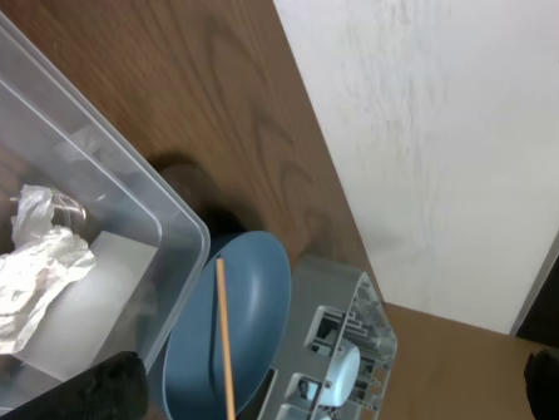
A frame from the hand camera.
The approach-axis offset between the TCP and the blue plate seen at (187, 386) is 0.224m.
The sideways and vertical offset from the gripper's axis to the blue plate is 0.147m left and 0.252m down.
